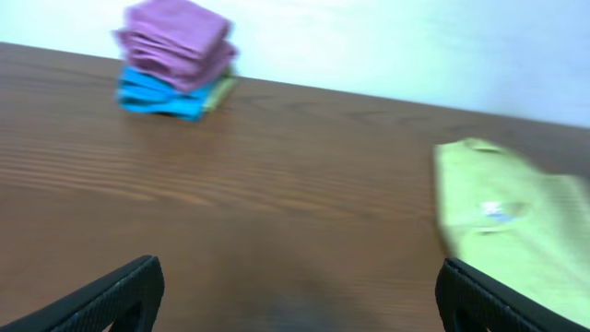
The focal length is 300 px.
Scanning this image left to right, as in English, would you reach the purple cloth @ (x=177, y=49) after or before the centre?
before
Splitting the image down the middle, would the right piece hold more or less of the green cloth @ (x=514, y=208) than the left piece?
more
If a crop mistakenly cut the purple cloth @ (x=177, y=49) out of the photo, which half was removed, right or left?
left
